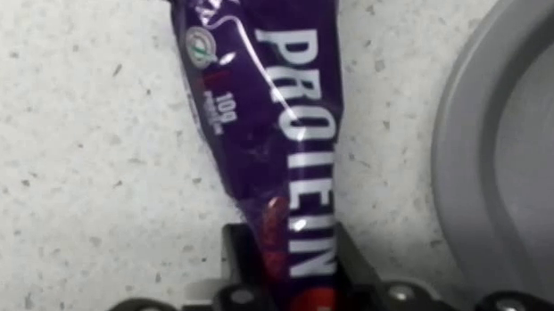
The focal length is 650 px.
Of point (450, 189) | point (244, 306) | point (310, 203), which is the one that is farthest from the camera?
point (450, 189)

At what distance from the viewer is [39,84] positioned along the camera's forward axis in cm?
18.2

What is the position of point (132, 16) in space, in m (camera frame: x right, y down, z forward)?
(-0.041, -0.039, 0.183)

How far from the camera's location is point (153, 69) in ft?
0.606

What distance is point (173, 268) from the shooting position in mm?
191

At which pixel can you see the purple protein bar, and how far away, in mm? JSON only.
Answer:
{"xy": [264, 87], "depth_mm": 140}

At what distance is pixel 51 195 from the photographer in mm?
186

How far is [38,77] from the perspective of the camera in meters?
0.182

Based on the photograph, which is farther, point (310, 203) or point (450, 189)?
point (450, 189)

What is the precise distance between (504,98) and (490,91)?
0.049 feet

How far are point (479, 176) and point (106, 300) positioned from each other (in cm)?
11.0

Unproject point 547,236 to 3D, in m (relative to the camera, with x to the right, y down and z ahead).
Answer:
(0.075, 0.023, 0.197)

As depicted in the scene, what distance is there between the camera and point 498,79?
176 millimetres

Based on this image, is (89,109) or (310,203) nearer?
(310,203)

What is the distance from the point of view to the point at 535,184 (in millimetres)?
195

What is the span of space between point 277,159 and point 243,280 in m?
0.027

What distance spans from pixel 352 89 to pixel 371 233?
0.137 feet

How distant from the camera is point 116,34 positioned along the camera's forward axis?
18.3cm
